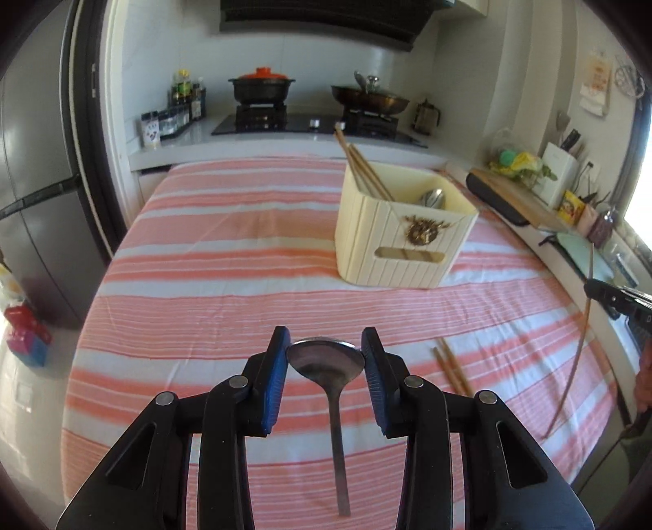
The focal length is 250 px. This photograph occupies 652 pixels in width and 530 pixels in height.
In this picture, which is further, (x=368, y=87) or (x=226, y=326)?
(x=368, y=87)

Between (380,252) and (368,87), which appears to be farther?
(368,87)

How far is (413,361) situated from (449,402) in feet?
0.649

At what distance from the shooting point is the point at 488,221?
0.541 metres

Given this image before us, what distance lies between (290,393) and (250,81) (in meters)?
0.894

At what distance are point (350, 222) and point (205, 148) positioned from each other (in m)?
0.534

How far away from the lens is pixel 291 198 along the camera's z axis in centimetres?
47.2

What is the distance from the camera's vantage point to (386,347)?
26.2 cm

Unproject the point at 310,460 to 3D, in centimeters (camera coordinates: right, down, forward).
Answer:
(-1.1, 15.9, 16.7)

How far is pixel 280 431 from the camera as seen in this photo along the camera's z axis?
184 mm

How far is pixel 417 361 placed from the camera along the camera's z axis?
25.1cm

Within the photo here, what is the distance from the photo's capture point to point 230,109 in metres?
0.953

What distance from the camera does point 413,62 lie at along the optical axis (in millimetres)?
914

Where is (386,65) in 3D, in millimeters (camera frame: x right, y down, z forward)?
(315, -1027, 922)

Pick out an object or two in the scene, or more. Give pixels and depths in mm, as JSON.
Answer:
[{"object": "metal spoon", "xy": [326, 361], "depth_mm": 109}, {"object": "box", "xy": [390, 244], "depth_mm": 280}, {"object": "pan", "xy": [368, 98], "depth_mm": 724}, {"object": "black pot", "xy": [262, 87], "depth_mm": 672}]

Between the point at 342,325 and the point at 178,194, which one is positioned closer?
the point at 342,325

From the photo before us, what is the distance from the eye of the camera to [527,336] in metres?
0.282

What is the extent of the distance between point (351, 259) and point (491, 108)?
97.8 cm
